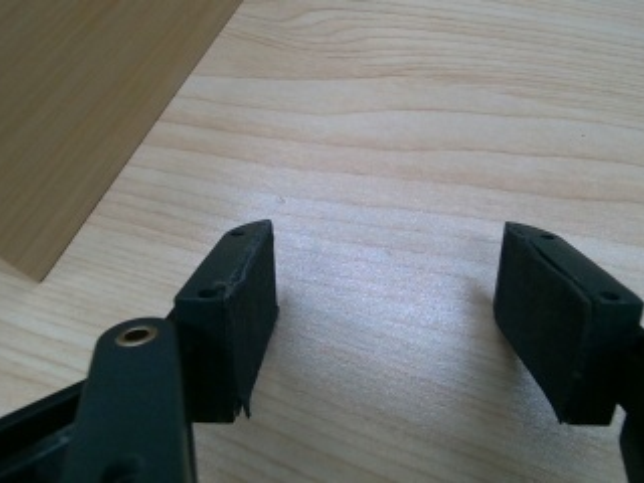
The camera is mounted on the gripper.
Operator: If you stretched a string from the box wall at pixel 55,111 straight to the spot at pixel 105,95, how long would it be in inches?
Robot: 0.6 inches
Operator: Is the spot at pixel 184,320 in front of the box wall at pixel 55,111, as seen from the camera?
A: Yes B: No
Robot: A
Operator: Would the spot at pixel 216,274 be more than 2 inches from the camera in this shot?
A: Yes B: No
Robot: A
